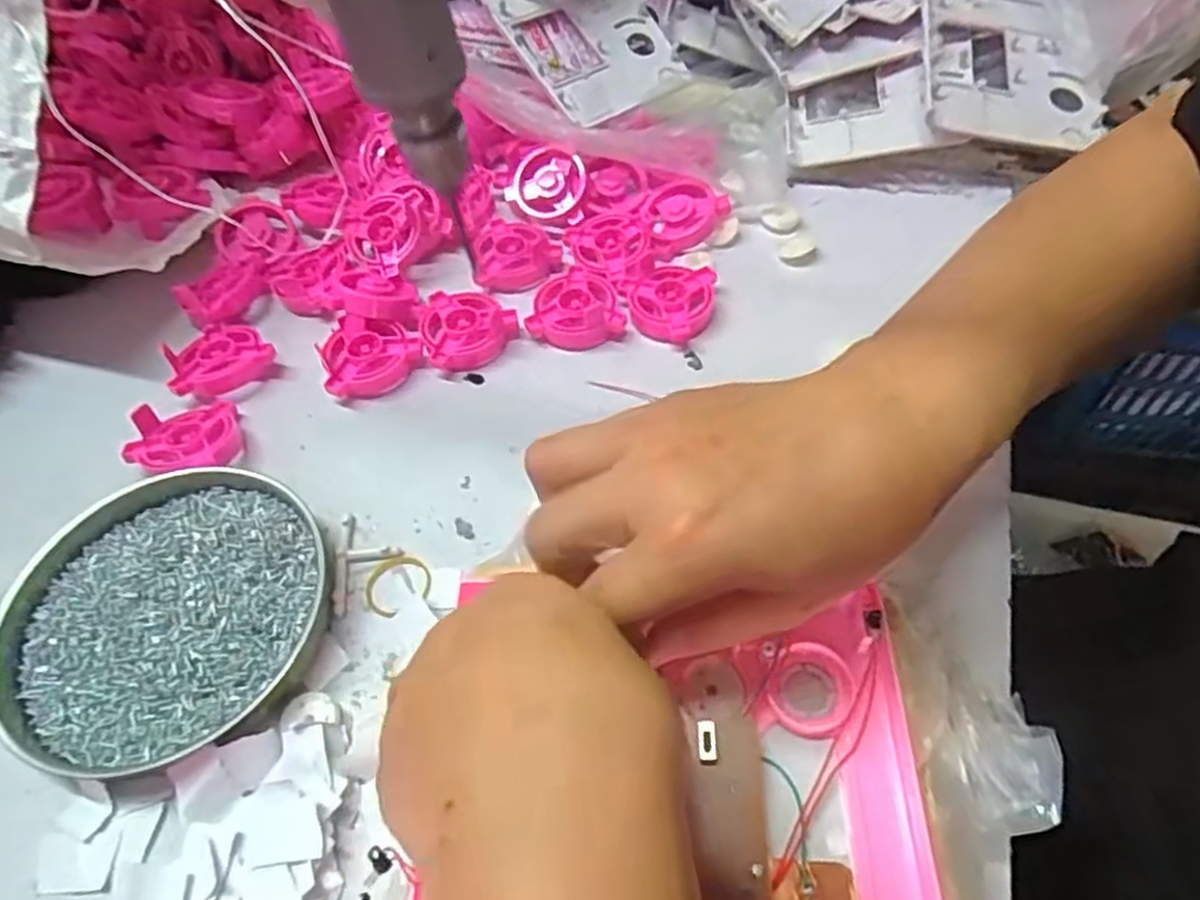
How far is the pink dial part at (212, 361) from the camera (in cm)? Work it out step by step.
Opposite edges: (168, 386), (273, 346)
Physical span: about 6.4 cm
Span in pixels = sqrt((273 - 168)^2 + (386 - 346)^2) = 112 px
Focal length: about 740 px
Depth = focal length * physical span / span in pixels = 740 * 6.4 / 112 = 42.3 cm
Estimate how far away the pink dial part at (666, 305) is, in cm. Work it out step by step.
Opposite edges: (627, 305), (715, 305)
Physical span: about 5.0 cm
Span in pixels = 715 - 627 = 88 px
Depth = focal length * physical span / span in pixels = 740 * 5.0 / 88 = 42.0 cm
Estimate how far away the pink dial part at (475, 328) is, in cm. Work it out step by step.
Opposite edges: (418, 328), (519, 328)
Physical span: about 5.8 cm
Span in pixels = 519 - 418 = 101 px
Depth = focal length * physical span / span in pixels = 740 * 5.8 / 101 = 42.5 cm
